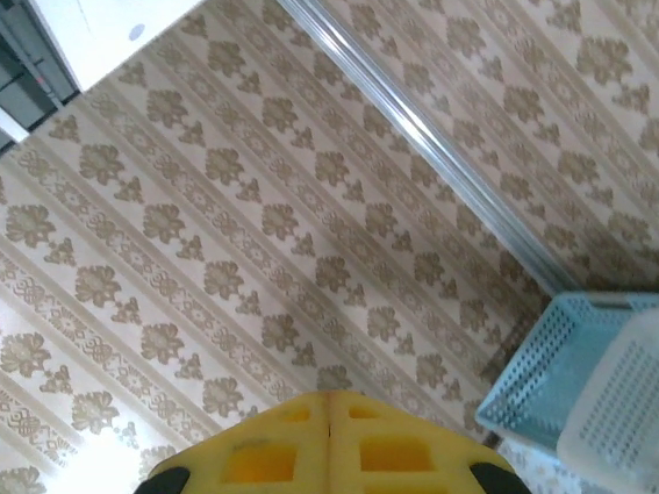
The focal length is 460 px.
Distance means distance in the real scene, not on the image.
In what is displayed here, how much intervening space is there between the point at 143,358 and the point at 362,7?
0.685 meters

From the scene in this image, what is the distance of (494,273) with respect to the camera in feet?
3.044

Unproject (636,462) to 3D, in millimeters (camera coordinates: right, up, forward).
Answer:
(406, -284, 604)

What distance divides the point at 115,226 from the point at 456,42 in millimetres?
607

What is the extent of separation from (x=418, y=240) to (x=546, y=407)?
36.9 cm

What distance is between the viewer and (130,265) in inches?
28.55

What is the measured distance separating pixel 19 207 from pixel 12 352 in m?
0.219

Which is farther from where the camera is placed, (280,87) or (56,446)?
(280,87)

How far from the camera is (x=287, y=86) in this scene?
32.55 inches

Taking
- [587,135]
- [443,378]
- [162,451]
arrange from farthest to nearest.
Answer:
1. [443,378]
2. [162,451]
3. [587,135]

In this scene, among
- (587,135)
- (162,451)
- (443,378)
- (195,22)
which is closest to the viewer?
(587,135)

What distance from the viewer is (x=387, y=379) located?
2.762 feet

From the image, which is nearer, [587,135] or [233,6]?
[587,135]

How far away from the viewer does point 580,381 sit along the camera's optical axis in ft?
2.561

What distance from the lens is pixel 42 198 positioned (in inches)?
27.28

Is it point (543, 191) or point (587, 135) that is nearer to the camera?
point (587, 135)

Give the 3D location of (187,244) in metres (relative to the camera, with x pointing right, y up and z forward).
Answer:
(-0.237, 0.004, 0.755)

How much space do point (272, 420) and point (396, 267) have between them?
80.0 cm

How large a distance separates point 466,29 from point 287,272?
0.478m

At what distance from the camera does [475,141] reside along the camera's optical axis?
2.699ft

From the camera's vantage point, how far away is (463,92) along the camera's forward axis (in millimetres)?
755

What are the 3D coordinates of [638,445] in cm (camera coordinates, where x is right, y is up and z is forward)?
(41.4, -26.6, 61.1)

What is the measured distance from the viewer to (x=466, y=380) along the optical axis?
0.891m
